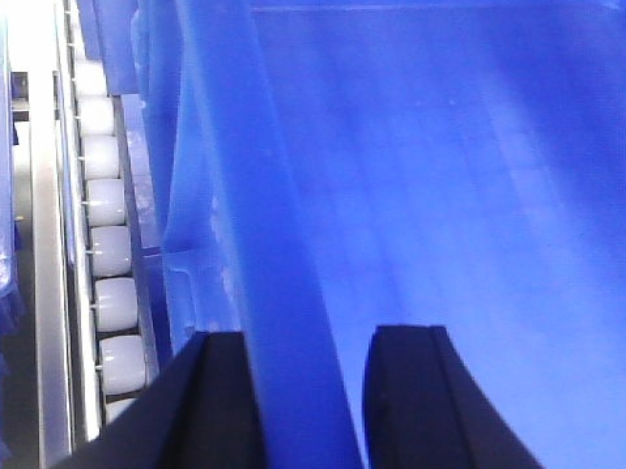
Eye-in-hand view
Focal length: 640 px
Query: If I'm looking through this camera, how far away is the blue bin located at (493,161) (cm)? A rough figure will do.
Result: 34 cm
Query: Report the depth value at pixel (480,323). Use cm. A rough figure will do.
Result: 30 cm
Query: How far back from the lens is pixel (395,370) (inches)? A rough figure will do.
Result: 4 in
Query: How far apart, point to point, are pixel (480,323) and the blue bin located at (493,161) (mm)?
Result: 91 mm
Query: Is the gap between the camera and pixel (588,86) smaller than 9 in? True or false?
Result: False
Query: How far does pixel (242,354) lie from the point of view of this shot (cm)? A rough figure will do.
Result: 11 cm
